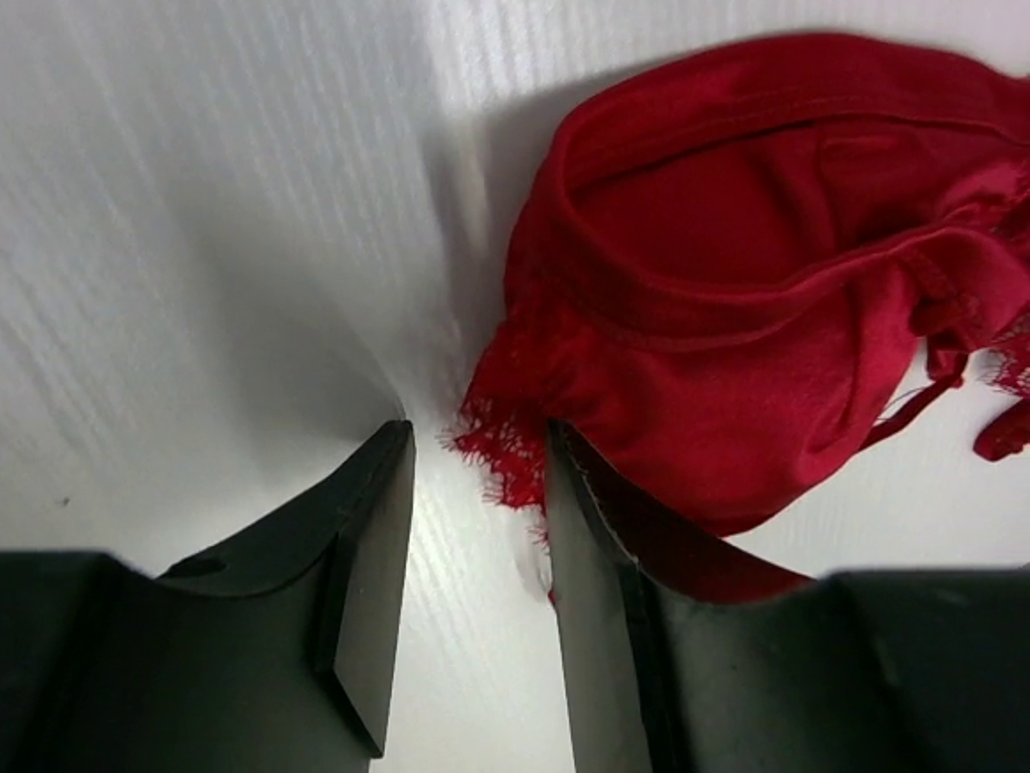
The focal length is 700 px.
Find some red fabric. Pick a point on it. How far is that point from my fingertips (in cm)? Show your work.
Where the fingertips would meet: at (476, 438), depth ~ 14.9 cm
Red fabric: at (752, 224), depth ~ 13.4 cm
Forward = object depth - fingertip depth = 13.4 - 14.9 = -1.5 cm
Right of the fingertips ~ 5.4 cm
Down from the fingertips ~ -4.3 cm
Straight-line distance = sqrt(forward**2 + right**2 + down**2) = sqrt((-1.5)**2 + 5.4**2 + (-4.3)**2) = 7.1 cm
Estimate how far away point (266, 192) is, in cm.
11.2
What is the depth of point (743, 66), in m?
0.13
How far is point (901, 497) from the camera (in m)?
0.27
